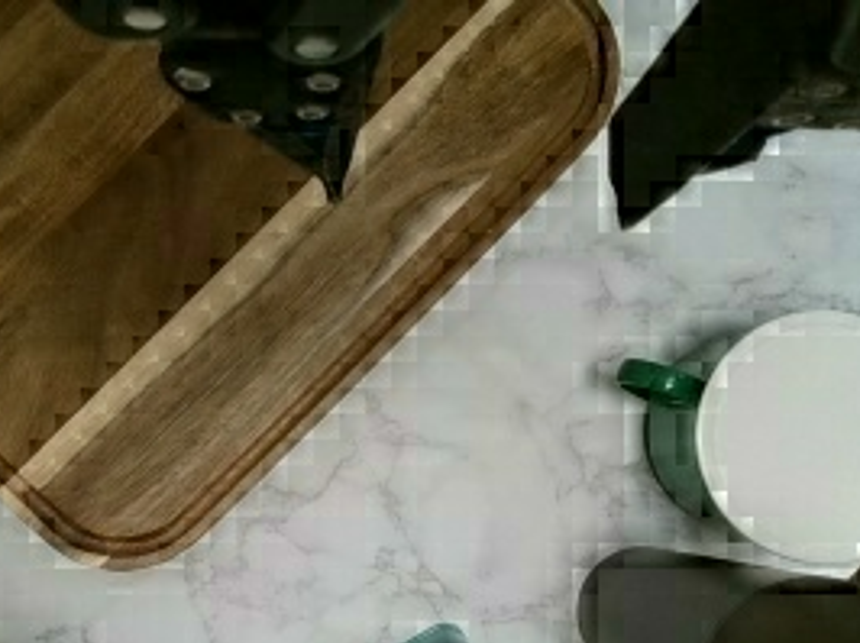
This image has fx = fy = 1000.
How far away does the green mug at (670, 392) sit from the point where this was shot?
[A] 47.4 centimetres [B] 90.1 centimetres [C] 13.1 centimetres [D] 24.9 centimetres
[A] 47.4 centimetres
